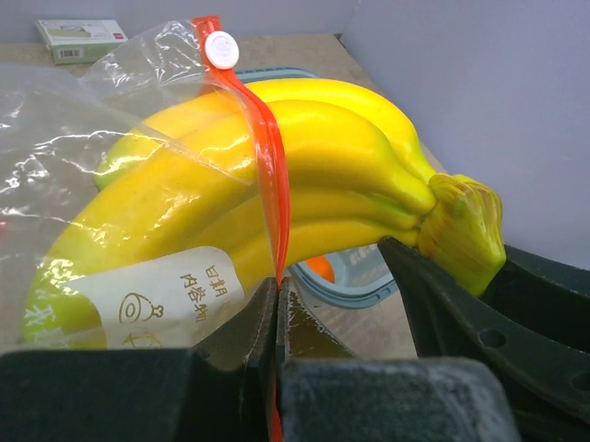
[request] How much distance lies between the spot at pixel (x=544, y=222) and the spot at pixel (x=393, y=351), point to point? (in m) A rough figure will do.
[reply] roughly 0.45 m
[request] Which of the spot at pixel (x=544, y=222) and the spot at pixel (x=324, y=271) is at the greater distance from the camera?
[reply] the spot at pixel (x=544, y=222)
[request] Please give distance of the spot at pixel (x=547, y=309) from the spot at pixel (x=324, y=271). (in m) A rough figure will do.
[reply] roughly 0.30 m
